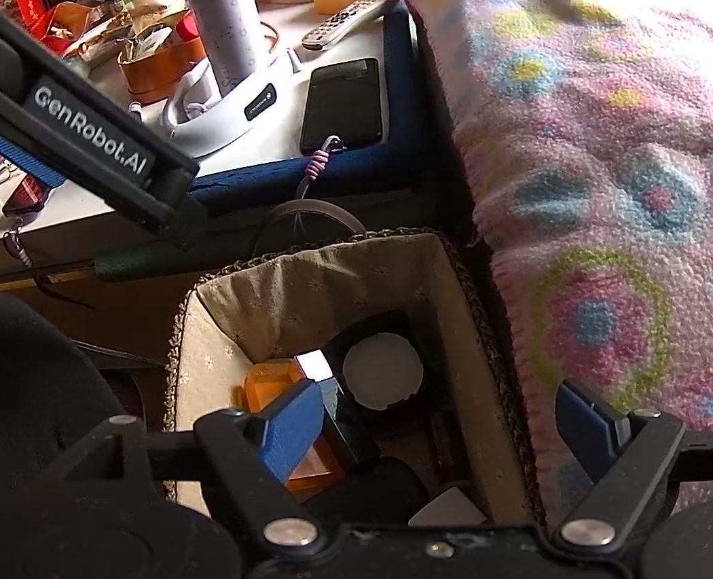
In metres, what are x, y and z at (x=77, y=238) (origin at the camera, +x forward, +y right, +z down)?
(0.483, -0.302, -0.049)

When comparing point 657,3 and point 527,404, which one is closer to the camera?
point 527,404

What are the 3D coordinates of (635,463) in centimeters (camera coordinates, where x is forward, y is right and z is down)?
(6.7, 4.2, 2.8)

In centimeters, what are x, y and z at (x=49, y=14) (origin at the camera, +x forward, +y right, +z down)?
(74.5, -62.7, -50.7)

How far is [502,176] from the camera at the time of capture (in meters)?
0.277

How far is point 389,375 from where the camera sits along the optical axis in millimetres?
338

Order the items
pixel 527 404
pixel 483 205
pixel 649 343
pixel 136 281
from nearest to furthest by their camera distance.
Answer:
pixel 649 343 < pixel 527 404 < pixel 483 205 < pixel 136 281

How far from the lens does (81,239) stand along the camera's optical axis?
484mm

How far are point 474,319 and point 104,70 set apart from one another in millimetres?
757

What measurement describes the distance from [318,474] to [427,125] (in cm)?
30.3

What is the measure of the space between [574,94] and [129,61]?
0.530 meters

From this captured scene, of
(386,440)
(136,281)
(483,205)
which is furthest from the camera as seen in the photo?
(136,281)

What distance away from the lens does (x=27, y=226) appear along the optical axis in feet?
1.577

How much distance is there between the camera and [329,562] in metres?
0.054

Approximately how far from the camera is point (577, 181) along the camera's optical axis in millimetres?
241

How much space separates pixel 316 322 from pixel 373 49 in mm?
357

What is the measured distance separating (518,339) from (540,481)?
0.068 m

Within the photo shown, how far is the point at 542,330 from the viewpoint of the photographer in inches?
8.36

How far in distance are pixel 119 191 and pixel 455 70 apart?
33.4 centimetres

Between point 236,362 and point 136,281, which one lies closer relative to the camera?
point 236,362

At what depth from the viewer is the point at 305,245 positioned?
13.16 inches

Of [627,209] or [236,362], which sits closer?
[627,209]

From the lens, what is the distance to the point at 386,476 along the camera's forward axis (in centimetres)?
28.5
